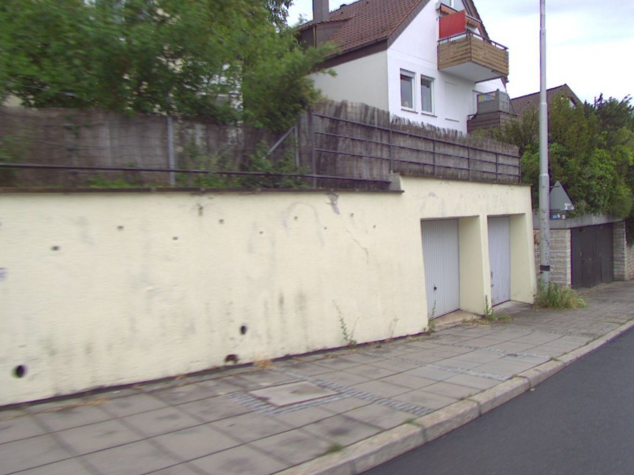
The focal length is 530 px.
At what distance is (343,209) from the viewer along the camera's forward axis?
7549 mm

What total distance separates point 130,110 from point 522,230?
36.8 feet

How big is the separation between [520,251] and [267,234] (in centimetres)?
1032

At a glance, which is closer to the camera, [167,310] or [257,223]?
[167,310]

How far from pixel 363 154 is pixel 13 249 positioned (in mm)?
5337

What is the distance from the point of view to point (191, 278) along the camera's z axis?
18.2 ft

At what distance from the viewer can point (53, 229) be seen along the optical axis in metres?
4.56

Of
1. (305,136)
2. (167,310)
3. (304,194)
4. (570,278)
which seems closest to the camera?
(167,310)

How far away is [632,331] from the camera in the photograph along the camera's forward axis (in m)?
9.95

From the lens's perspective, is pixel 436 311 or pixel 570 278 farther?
pixel 570 278

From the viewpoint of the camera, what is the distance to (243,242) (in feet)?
20.0

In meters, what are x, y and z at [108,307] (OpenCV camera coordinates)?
(-1.95, 0.63, 4.88)

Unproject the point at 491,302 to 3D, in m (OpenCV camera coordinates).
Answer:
(3.74, 1.33, 11.62)

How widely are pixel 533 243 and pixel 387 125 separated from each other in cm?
700

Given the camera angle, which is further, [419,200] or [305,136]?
[419,200]

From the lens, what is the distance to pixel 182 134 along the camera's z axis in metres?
6.09

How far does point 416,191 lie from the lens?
9.23m

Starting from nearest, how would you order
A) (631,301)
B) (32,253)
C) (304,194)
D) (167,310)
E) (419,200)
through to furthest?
(32,253) < (167,310) < (304,194) < (419,200) < (631,301)

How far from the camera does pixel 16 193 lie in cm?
434

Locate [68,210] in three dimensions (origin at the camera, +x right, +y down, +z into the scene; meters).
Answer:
(-2.23, -0.23, 4.65)

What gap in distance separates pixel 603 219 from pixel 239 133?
1761 cm

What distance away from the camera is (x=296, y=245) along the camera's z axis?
6.77 metres

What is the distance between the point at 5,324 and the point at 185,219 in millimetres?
1943
